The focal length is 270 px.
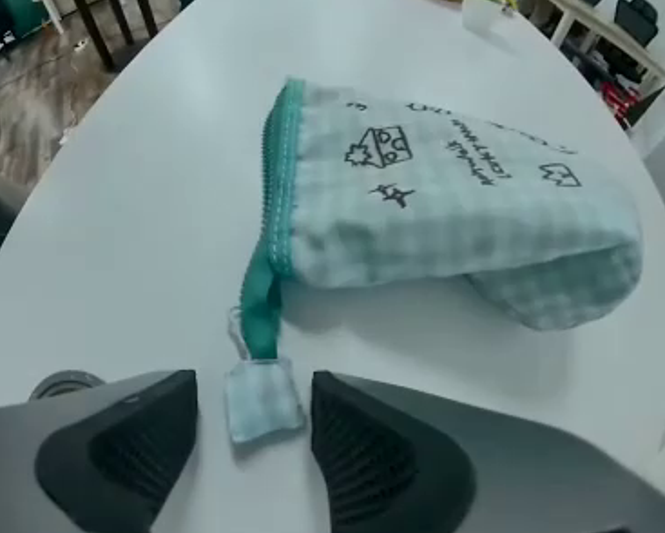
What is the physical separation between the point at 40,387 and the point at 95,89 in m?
2.295

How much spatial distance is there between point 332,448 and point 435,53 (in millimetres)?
341

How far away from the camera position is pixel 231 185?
14.6cm

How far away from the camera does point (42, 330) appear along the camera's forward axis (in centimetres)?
9.5

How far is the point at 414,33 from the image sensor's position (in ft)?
0.858

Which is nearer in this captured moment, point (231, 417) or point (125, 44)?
point (231, 417)

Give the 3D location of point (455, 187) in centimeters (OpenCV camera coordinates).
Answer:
(5.0, -3.0, 10.8)

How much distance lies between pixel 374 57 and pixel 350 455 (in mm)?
293

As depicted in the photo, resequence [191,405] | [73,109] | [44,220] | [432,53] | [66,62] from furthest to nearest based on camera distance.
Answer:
[66,62]
[73,109]
[432,53]
[44,220]
[191,405]

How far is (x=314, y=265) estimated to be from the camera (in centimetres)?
11.1

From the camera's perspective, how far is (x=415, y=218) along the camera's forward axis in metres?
0.105

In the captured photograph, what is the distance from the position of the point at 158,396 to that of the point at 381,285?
10.4 cm

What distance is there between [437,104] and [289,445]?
248mm

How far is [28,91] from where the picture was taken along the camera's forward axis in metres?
1.167

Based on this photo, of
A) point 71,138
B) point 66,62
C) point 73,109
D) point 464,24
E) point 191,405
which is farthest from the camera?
point 66,62

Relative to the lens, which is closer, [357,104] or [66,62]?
[357,104]

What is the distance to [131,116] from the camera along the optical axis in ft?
0.517

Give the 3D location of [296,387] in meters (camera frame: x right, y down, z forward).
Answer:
(-0.013, 0.051, 0.112)

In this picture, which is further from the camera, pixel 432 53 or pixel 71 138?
pixel 432 53

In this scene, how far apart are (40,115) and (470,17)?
2536mm

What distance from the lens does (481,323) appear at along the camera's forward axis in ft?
0.441

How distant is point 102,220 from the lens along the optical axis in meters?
0.124

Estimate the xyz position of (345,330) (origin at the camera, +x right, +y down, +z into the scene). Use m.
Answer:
(0.006, 0.029, 0.124)
